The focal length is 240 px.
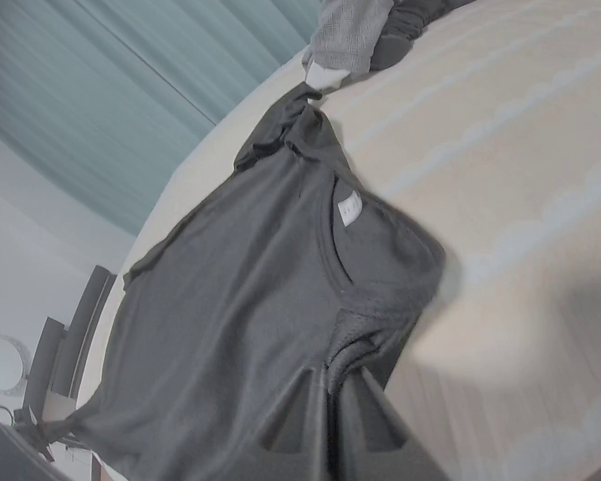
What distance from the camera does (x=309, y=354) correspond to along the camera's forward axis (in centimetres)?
11.4

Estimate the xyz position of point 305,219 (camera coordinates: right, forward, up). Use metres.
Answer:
(0.004, 0.182, 0.016)

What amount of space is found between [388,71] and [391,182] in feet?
0.644

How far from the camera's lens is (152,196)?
6.448ft

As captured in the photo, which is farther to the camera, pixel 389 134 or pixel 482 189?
pixel 389 134

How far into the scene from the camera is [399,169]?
0.490 feet

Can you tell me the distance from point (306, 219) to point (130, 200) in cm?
243.6

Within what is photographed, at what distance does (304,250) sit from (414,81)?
19.9 centimetres

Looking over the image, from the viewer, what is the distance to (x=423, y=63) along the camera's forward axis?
19.9cm

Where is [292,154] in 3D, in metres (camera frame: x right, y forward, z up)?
(-0.010, 0.248, 0.092)

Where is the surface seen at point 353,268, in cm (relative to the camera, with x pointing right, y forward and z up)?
(2.9, 12.8, -1.5)

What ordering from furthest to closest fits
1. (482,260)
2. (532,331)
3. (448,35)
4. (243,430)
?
(448,35)
(243,430)
(482,260)
(532,331)

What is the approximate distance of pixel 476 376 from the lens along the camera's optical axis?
0.067 meters

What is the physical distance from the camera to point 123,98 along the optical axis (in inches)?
51.09

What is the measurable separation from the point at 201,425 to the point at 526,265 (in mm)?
200

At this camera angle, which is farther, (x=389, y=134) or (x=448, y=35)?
(x=448, y=35)

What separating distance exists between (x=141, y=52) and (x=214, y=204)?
1.602 m

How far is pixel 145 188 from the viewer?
189.5 cm

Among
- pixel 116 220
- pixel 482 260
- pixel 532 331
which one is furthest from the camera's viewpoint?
pixel 116 220

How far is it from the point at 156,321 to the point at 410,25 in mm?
531

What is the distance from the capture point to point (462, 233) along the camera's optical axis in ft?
0.326

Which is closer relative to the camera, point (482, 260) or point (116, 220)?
point (482, 260)

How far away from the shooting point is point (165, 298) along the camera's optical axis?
0.305m
